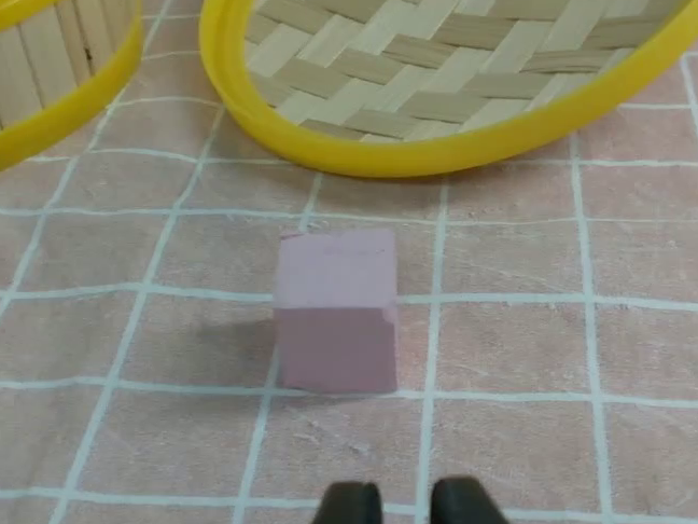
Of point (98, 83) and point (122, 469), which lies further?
point (98, 83)

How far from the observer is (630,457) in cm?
26.1

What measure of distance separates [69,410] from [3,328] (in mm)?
47

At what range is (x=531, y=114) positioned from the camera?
336mm

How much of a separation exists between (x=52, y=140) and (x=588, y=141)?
0.696ft

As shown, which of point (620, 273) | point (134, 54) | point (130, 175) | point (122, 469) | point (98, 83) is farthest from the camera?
point (134, 54)

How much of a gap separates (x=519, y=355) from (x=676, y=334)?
0.048 meters

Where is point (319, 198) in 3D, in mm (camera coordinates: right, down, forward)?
(-11, -23, 359)

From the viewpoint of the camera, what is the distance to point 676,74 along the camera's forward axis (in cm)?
40.8

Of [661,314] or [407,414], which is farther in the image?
[661,314]

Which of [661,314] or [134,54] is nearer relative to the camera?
[661,314]

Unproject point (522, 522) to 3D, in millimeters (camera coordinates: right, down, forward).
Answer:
(45, 67, 249)

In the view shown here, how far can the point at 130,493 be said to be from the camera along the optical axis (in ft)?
0.872

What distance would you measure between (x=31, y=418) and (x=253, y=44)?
0.210 metres

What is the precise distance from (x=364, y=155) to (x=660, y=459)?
154mm

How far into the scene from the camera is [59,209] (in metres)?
0.363

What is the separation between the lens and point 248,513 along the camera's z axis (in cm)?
25.7

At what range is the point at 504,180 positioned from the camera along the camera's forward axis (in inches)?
14.19

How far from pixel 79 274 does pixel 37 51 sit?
9.9cm

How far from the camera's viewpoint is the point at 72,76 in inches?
15.65

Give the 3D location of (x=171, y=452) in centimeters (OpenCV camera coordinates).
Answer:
(-5.0, 5.4, 27.5)

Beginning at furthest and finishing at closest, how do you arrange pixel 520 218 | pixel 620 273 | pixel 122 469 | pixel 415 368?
pixel 520 218, pixel 620 273, pixel 415 368, pixel 122 469

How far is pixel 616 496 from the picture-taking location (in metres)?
0.252
